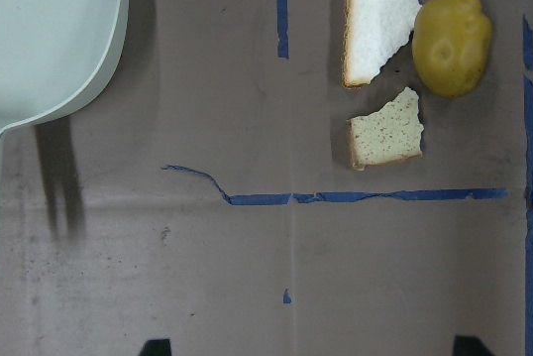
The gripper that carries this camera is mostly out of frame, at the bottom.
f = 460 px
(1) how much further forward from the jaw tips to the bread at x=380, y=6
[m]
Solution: 0.285
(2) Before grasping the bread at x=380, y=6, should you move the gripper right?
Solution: Yes.
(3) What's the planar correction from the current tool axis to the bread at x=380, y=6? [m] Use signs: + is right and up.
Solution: [0.083, 0.189]
